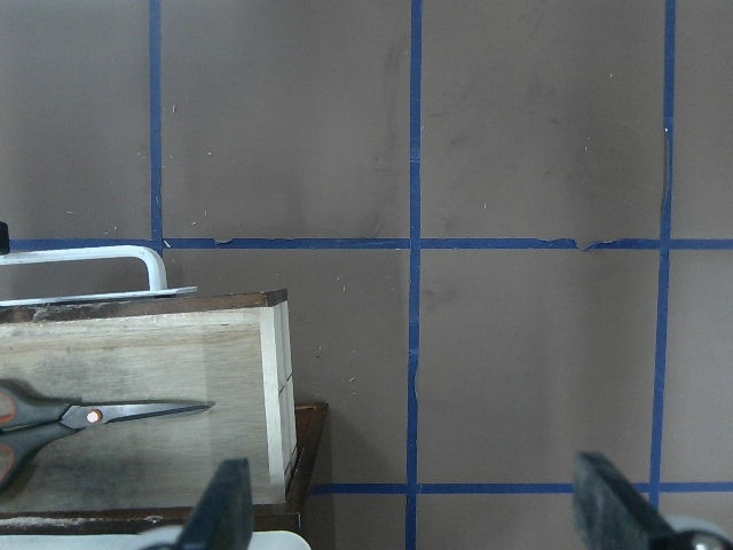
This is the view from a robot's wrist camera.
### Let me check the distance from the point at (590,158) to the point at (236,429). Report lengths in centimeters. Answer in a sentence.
The real-world distance between the point at (590,158) and the point at (236,429) is approximately 39.1 centimeters.

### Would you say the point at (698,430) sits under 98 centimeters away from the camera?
Yes

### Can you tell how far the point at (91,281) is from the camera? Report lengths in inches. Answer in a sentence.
Along the camera's viewing axis, the point at (91,281) is 19.7 inches out.

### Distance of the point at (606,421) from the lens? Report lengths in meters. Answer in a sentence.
The point at (606,421) lies at roughly 0.512 meters from the camera.

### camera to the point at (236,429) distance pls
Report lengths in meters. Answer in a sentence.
Along the camera's viewing axis, the point at (236,429) is 0.382 meters out.

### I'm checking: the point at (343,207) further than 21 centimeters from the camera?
Yes

